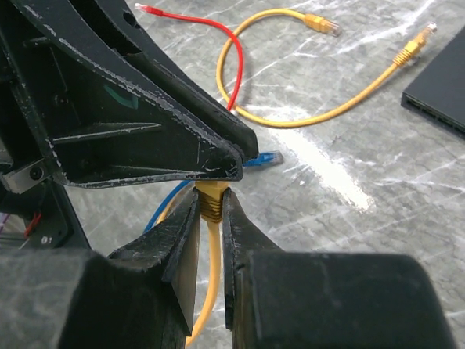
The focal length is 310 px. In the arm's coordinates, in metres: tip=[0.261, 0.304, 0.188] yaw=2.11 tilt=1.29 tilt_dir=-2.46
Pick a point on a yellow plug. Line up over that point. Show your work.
Yellow plug: pixel (414, 45)
Where the gripper would land: (211, 197)
Gap right in the image ≈ 0.126 m
Gap up in the image ≈ 0.162 m
Image right, in the arm's axes = (cos(yaw), sin(yaw)) = (cos(2.11), sin(2.11)) = (-0.513, 0.858)
Image up, in the arm's axes = (-sin(yaw), cos(yaw)) = (-0.858, -0.513)
Move = gap right * image right + gap up * image up = 0.126 * (-0.513, 0.858) + 0.162 * (-0.858, -0.513) = (-0.204, 0.025) m
Goal = tip + move = (0.261, 0.304) + (-0.204, 0.025) = (0.057, 0.329) m
Length of the move = sqrt((-0.204)^2 + 0.025^2) = 0.206 m
Lined up before moving (within 0.02 m)? 0.206 >= 0.02, so no
